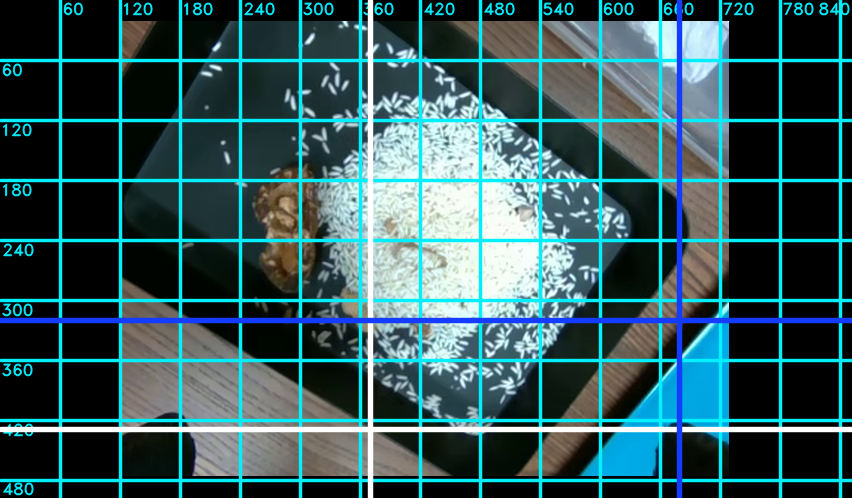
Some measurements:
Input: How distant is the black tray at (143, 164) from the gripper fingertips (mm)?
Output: 237 mm
